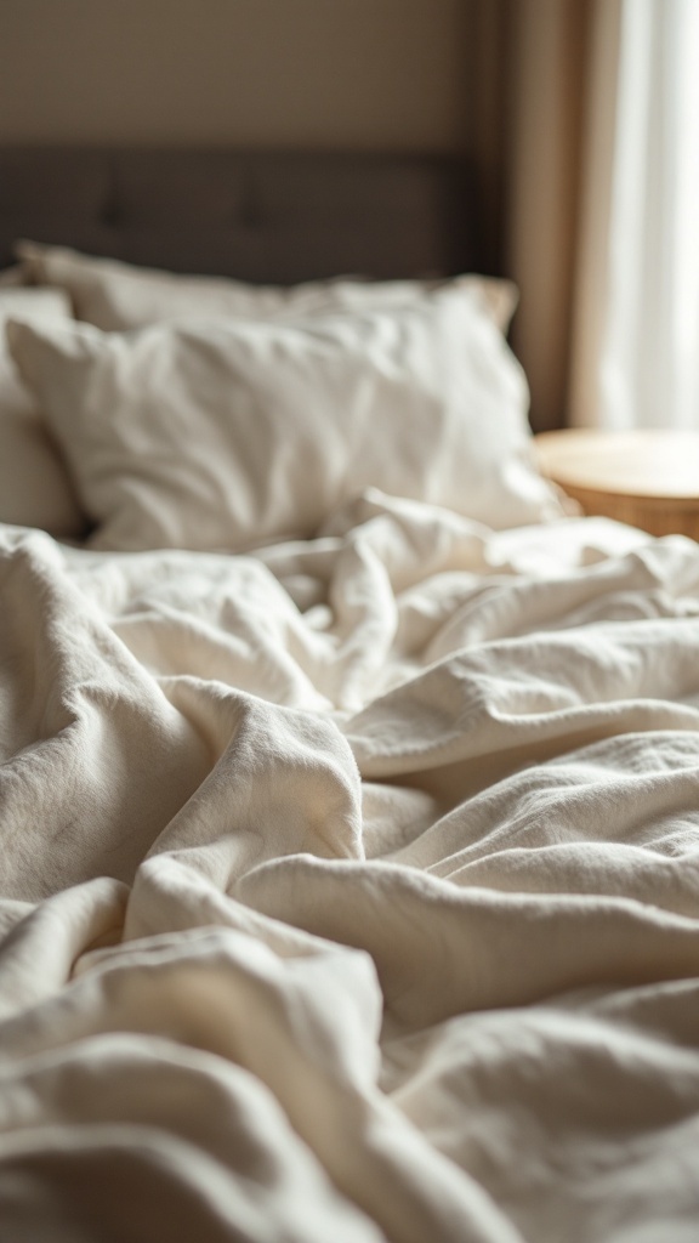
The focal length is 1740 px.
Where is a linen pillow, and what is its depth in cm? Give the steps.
Location: (216, 294)
Opposite edges: (27, 278), (515, 301)
Size in the image = √((515 − 27)² + (301 − 278)²) = 489 px
Physical size ≈ 66.0 cm
Depth = focal length × physical size ÷ size in the image = 1740 × 66.0 ÷ 489 = 234.8 cm
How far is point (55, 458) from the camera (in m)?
2.118
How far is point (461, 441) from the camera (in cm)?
219.0
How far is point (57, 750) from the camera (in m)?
1.459
